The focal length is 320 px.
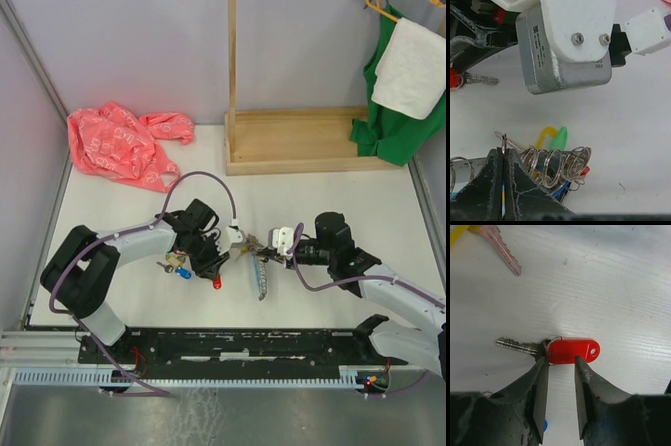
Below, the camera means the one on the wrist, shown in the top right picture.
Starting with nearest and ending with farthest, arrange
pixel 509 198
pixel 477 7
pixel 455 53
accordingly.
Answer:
pixel 509 198 < pixel 477 7 < pixel 455 53

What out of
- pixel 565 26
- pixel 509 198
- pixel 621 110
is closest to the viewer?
pixel 509 198

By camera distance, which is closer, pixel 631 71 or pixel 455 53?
pixel 455 53

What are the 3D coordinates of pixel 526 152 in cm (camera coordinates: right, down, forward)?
(-2.9, 3.6, 27.1)

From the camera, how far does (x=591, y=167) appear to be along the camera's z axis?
316 millimetres

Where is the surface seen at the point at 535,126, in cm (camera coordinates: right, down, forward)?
(-2.5, 1.5, 30.7)

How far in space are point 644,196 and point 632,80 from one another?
0.430ft

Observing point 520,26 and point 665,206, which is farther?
point 665,206

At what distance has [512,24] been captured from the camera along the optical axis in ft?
0.599

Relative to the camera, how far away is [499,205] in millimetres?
81

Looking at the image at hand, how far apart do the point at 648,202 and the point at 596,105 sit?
110 mm

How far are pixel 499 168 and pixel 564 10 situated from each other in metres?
0.076

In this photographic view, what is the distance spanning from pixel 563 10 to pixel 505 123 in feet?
0.555

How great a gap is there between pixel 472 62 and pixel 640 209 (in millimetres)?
213

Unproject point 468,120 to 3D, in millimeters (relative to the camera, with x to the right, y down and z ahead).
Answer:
(-84, 9, 279)

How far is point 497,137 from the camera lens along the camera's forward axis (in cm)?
28.5

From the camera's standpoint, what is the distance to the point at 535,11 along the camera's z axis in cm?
14.5

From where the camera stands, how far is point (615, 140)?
34.0cm

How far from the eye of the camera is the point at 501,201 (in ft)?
0.278

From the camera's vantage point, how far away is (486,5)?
16.8 cm

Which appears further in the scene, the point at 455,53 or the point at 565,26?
the point at 455,53

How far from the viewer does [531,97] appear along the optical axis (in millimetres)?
316

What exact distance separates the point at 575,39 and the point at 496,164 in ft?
0.213
